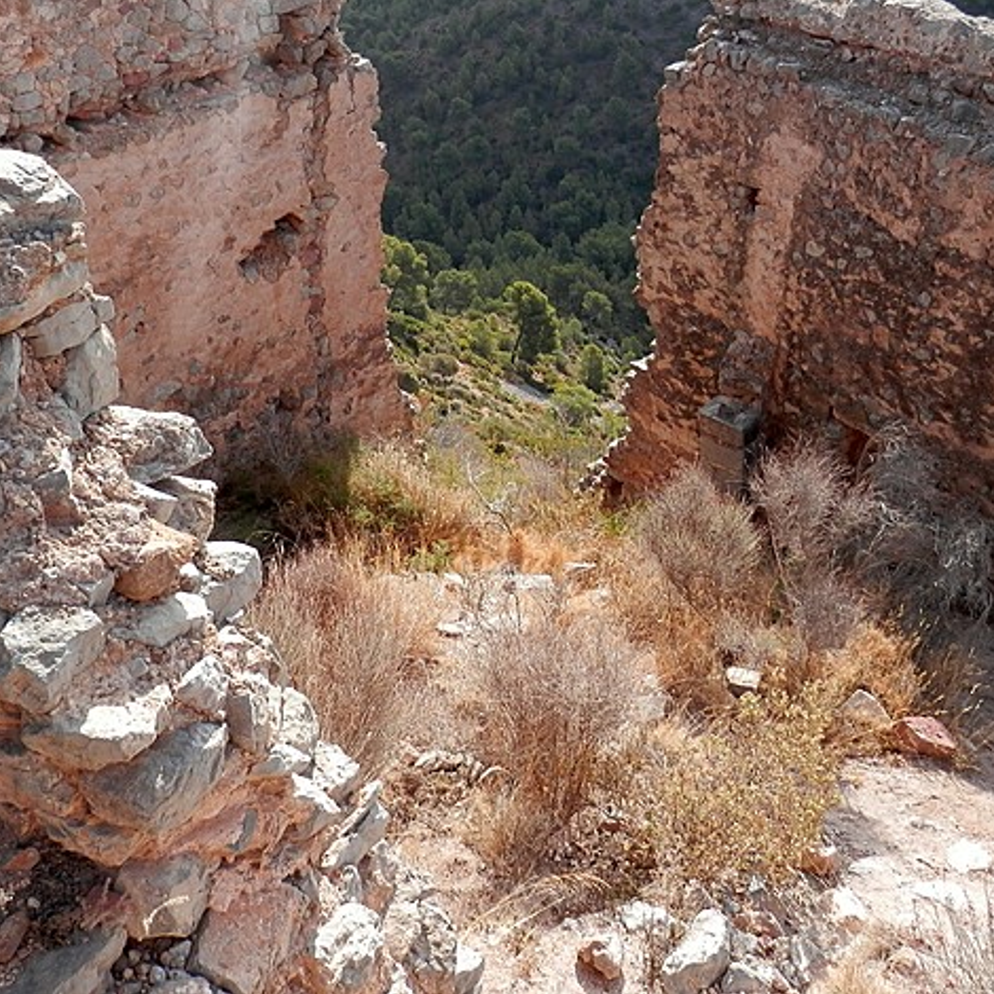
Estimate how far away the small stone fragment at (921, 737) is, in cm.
471.5
